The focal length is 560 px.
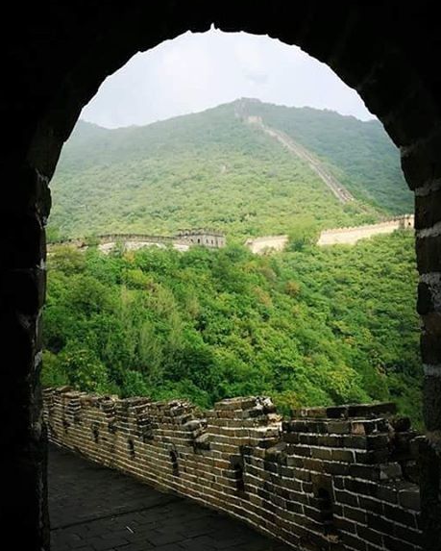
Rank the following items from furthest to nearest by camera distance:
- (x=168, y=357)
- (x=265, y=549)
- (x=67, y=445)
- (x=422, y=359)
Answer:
(x=168, y=357) > (x=67, y=445) > (x=265, y=549) > (x=422, y=359)

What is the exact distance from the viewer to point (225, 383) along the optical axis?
31948 millimetres

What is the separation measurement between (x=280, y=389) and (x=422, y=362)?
30917 mm

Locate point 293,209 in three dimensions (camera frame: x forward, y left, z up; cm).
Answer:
(6751, -885, 804)

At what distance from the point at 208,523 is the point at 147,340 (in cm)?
2980

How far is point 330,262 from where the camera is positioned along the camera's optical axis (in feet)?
175

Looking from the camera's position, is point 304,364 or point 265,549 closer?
point 265,549

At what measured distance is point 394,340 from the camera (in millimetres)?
38349

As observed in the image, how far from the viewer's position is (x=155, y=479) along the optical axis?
5626 millimetres

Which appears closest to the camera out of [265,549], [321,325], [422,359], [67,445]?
[422,359]

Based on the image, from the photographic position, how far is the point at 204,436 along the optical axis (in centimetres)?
481

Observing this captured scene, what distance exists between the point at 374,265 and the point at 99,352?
27523mm

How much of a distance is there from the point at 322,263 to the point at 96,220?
26.8 m

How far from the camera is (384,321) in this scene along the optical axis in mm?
40824

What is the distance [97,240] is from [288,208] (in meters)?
28.2

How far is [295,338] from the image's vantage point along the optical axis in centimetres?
3843

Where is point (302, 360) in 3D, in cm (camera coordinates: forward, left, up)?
(3470, -510, -528)

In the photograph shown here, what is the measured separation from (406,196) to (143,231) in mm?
34590

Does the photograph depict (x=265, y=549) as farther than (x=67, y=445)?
No

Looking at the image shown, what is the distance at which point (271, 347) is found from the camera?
1434 inches

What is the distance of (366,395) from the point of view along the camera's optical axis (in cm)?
3157

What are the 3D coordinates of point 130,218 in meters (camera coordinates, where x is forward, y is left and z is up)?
(64.64, 10.49, 6.58)

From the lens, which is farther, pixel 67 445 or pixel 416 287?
pixel 67 445
